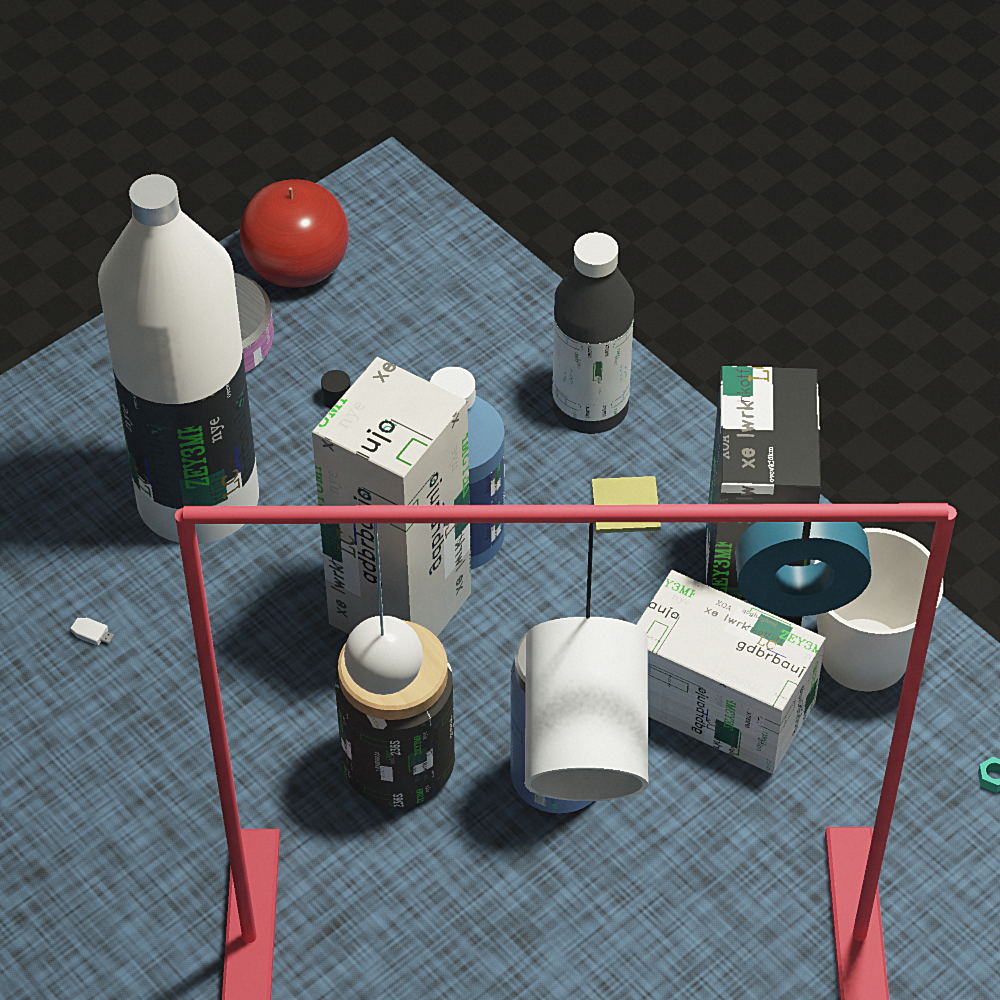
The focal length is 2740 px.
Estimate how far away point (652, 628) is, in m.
1.800
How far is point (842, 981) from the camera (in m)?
1.716
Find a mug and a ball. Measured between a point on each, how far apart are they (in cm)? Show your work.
Mug: pixel (586, 709), depth ≈ 144.1 cm
Ball: pixel (383, 655), depth ≈ 146.8 cm
Offset across the image ≈ 11.1 cm
Depth offset = 146.8 - 144.1 = 2.7 cm
Total distance = sqrt(offset across the image^2 + depth offset^2) = sqrt(11.1^2 + 2.7^2) = 11.4 cm
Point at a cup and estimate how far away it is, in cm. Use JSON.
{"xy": [877, 609], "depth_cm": 188.6}
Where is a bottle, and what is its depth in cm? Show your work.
Position in the image: (178, 364)
Edge pixels: (113, 367), (241, 345)
Size in pixels = sqrt((241 - 113)^2 + (367 - 345)^2) = 130 px
Physical size ≈ 8.6 cm
Depth = focal length * physical size / size in pixels = 2740 * 8.6 / 130 = 181.3 cm
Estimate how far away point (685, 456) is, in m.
1.989
